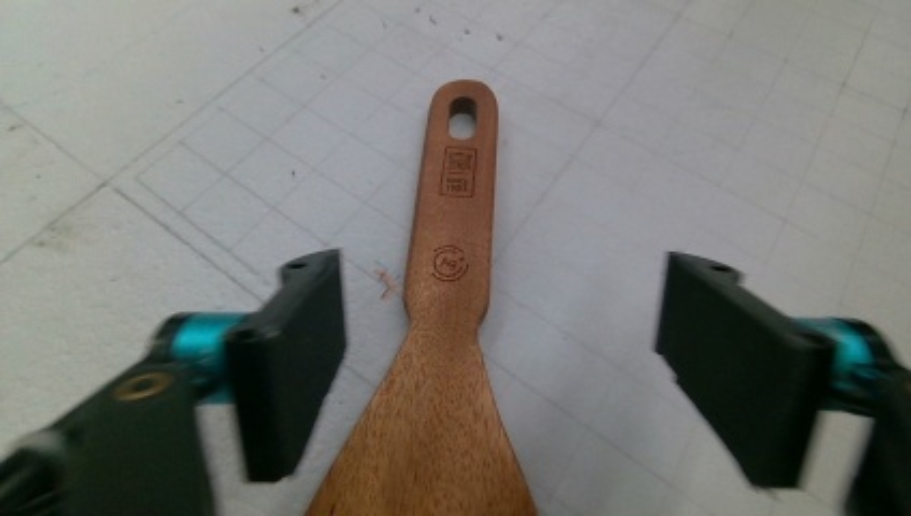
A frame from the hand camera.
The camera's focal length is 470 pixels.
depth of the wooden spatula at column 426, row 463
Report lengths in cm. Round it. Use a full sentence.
The wooden spatula at column 426, row 463 has a depth from the camera of 12 cm.
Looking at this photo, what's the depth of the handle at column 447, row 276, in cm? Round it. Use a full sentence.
The handle at column 447, row 276 lies at roughly 14 cm from the camera.
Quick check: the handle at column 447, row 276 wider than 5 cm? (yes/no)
no
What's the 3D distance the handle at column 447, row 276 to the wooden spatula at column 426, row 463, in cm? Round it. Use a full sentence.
As the crow flies, the handle at column 447, row 276 to the wooden spatula at column 426, row 463 is 5 cm.
